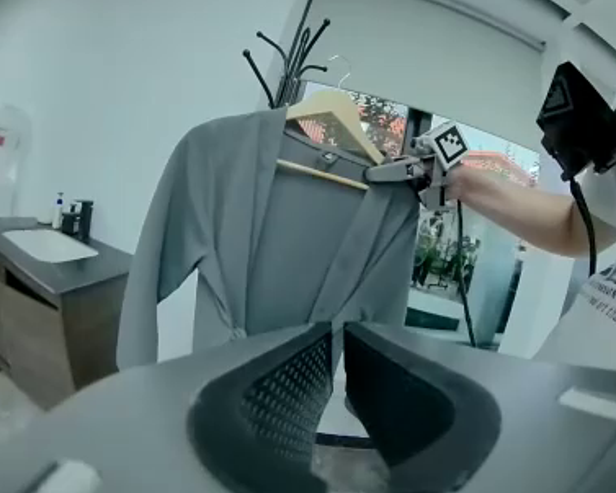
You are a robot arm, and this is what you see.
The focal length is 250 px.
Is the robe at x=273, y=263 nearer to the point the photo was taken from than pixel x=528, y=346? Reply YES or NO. YES
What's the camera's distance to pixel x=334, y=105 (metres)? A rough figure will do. 0.38 m
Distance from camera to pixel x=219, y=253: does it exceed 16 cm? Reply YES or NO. YES
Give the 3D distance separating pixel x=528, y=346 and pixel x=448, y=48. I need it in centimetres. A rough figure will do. 171 cm
